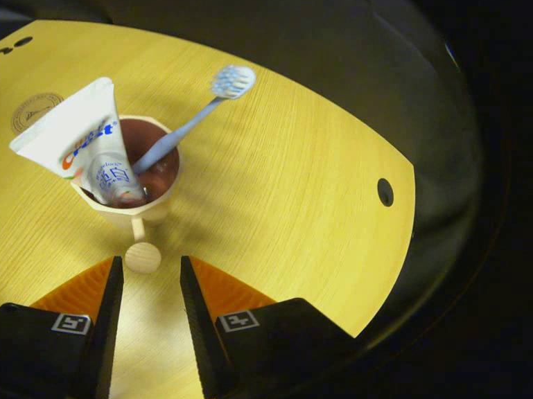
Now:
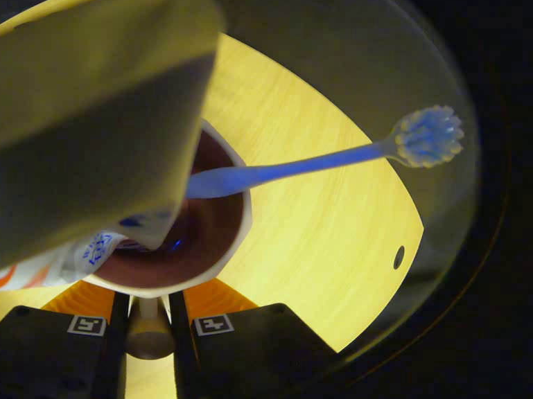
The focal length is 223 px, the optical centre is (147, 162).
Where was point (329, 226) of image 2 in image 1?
[246, 144]
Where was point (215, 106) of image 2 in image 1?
[123, 74]
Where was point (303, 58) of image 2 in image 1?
[196, 26]
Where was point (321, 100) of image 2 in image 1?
[227, 56]
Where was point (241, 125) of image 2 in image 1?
[143, 82]
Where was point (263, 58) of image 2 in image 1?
[171, 38]
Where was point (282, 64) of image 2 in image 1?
[187, 39]
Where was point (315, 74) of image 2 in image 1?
[212, 36]
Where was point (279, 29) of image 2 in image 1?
[169, 11]
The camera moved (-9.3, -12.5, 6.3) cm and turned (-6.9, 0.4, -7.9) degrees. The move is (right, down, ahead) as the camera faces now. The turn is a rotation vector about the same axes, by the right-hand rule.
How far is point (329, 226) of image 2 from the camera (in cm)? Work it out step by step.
In image 1: (246, 144)
Lens distortion: too large to triangulate
Depth by eye ≈ 18.8 cm
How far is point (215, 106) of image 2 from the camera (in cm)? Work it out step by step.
In image 1: (123, 74)
Lens distortion: too large to triangulate
Depth by eye ≈ 24.1 cm
